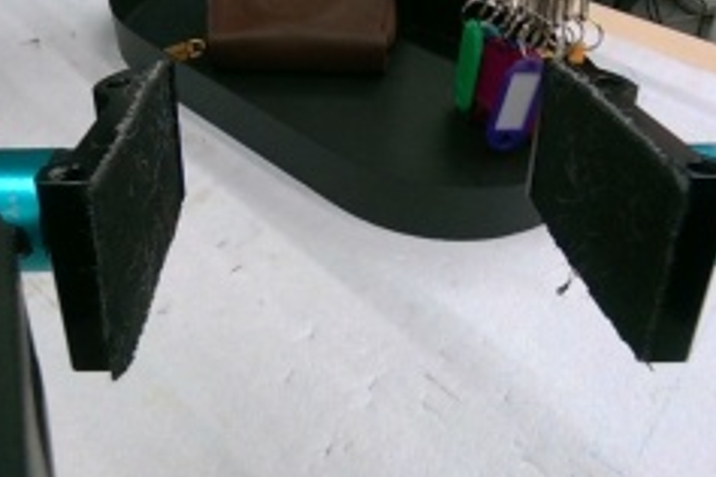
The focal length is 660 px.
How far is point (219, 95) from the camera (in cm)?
31.4
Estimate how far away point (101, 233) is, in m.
0.076
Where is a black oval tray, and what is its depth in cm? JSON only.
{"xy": [364, 137], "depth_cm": 32.3}
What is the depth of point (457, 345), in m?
0.234
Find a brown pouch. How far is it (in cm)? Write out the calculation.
Location: (297, 16)
Edge pixels: (209, 18), (394, 18)
Apparent size = 394 - 209 = 185 px
Actual size ≈ 10.2 cm
Distance = focal length × actual size / apparent size = 660 × 10.2 / 185 = 36.4 cm
